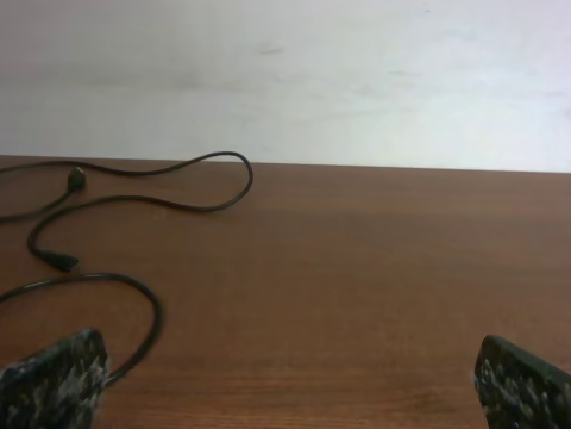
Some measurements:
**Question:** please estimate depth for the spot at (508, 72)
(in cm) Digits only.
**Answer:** 54.4

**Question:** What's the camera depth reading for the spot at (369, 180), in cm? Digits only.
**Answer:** 57.9

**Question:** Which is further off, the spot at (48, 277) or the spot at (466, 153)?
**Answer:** spot at (466, 153)

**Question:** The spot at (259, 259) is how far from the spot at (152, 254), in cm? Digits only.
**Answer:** 11.4

